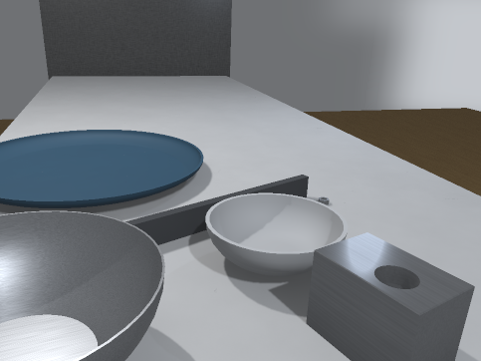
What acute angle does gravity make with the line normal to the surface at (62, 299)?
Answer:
38 deg.
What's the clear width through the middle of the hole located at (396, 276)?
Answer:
2.2cm.
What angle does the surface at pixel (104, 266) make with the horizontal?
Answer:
54 deg.
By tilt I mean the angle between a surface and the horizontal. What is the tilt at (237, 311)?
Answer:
0 deg.
